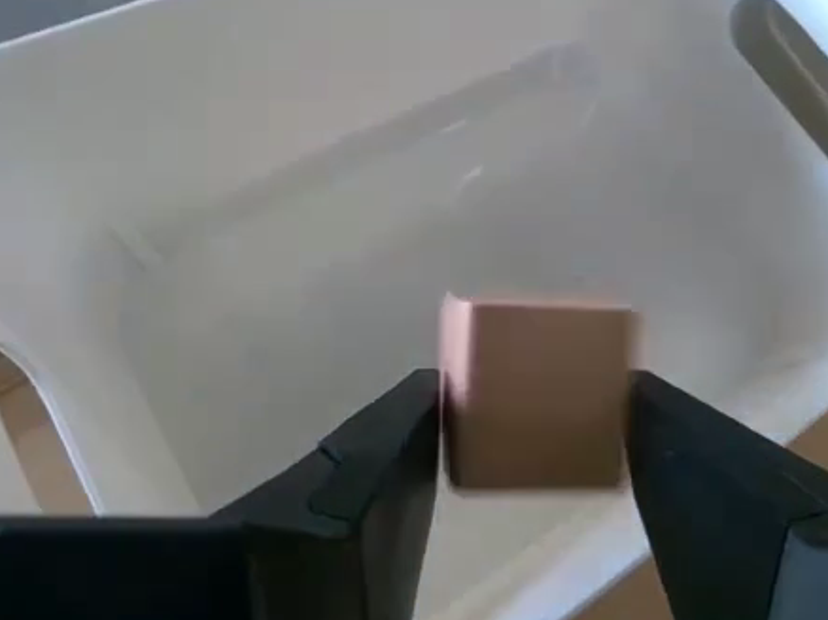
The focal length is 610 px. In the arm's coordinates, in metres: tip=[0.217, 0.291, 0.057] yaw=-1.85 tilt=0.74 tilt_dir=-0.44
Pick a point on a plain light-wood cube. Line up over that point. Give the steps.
Plain light-wood cube: at (535, 413)
Where the gripper would land: (541, 401)
Offset right in the image ≈ -0.006 m
Offset up in the image ≈ -0.006 m
Image right, in the arm's axes = (cos(yaw), sin(yaw)) = (cos(-1.85), sin(-1.85)) = (-0.276, -0.961)
Image up, in the arm's axes = (-sin(yaw), cos(yaw)) = (0.961, -0.276)
Move = offset right * image right + offset up * image up = -0.006 * (-0.276, -0.961) + (-0.006) * (0.961, -0.276) = (-0.004, 0.007) m
Goal = tip + move = (0.217, 0.291) + (-0.004, 0.007) = (0.213, 0.298) m
Distance to move = sqrt((-0.004)^2 + 0.007^2) = 0.008 m
Lined up before moving (within 0.02 m)? 0.008 < 0.02, so yes
